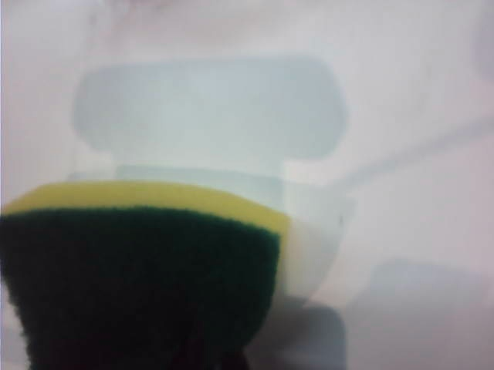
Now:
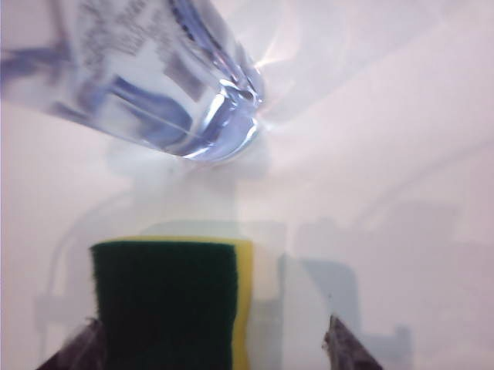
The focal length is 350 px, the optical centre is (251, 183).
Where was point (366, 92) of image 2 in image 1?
out of view
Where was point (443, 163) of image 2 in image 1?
out of view
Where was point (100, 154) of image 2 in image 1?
out of view
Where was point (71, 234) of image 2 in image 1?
out of view
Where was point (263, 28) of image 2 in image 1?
out of view
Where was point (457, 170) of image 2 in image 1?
out of view
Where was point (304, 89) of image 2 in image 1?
out of view
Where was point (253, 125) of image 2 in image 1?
out of view
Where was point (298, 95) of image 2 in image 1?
out of view
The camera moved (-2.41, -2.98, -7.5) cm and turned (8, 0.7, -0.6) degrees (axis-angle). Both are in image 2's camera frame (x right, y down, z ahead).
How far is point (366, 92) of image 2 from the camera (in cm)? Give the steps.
Match in image 1: out of view, so can't triangulate
Depth by eye ≈ 15.9 cm
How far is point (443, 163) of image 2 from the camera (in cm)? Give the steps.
Match in image 1: out of view, so can't triangulate
Depth by eye ≈ 14.9 cm
